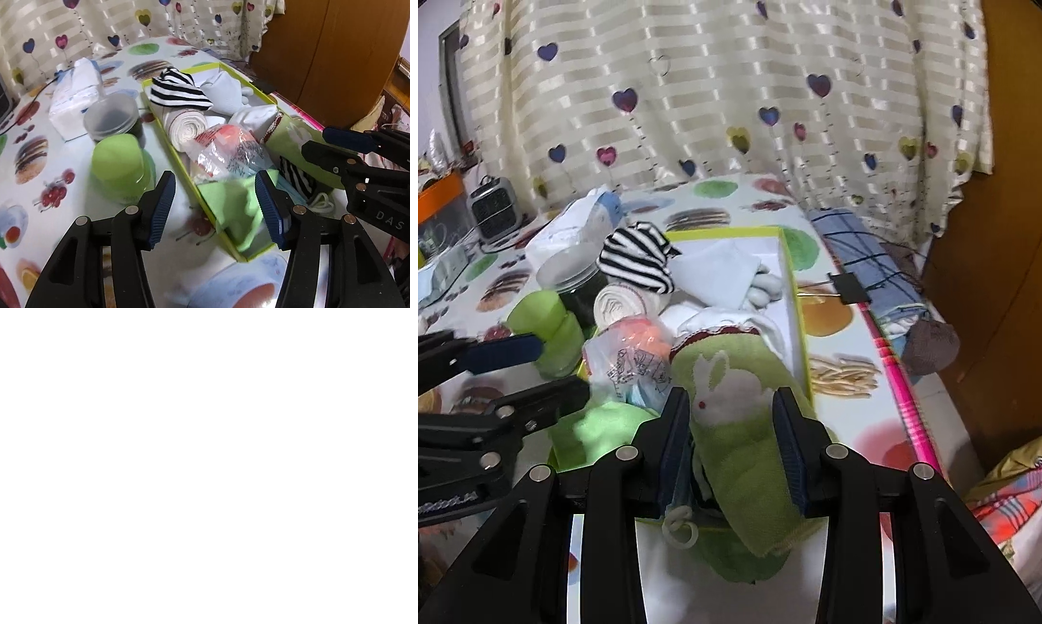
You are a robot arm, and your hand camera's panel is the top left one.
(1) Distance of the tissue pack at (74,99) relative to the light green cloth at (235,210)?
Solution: ~23.4 cm
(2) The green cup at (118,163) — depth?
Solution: ~13.3 cm
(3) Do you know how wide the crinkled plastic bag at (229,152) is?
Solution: ~6.4 cm
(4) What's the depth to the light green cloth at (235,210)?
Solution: ~13.2 cm
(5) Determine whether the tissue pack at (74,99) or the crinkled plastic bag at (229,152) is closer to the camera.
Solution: the crinkled plastic bag
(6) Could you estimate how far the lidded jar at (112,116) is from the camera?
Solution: ~17.5 cm
